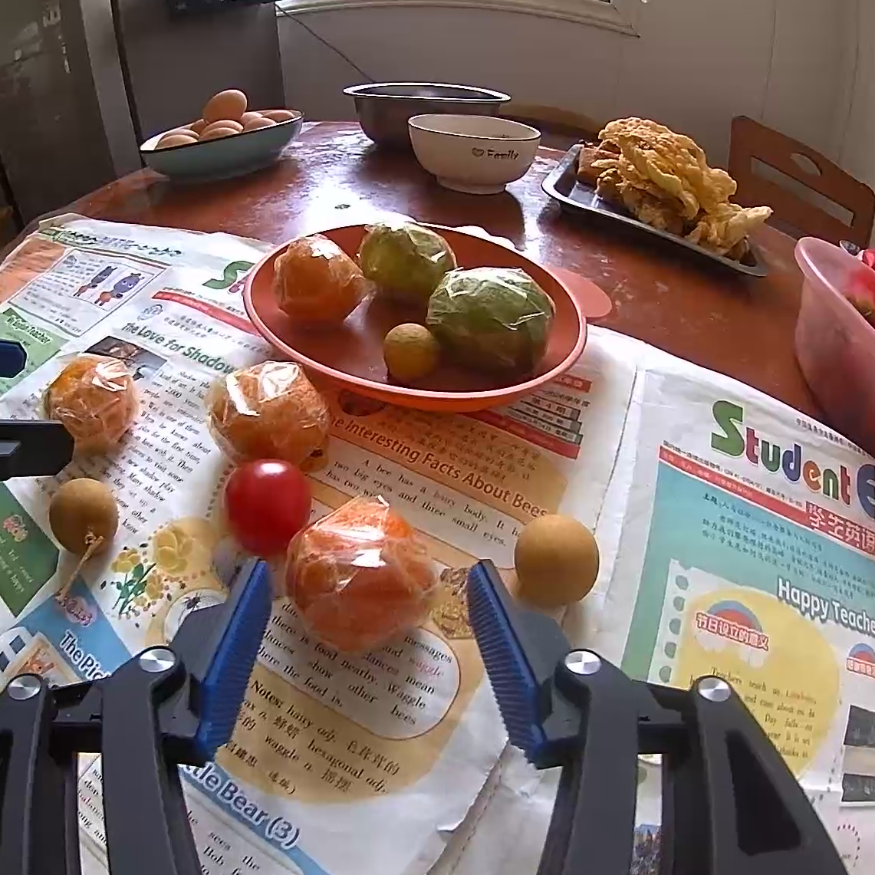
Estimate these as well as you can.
(1) what is distance between the white food bowl at [474, 154] and the orange bear-eared plate at [346, 351]
Round it.
Solution: 23 cm
(2) What width must the gripper clear to close on the cherry tomato at [265, 493]? Round it.
Solution: 3 cm
(3) What depth would a depth sensor at the camera report for the cherry tomato at [265, 493]? Round it.
Solution: 14 cm
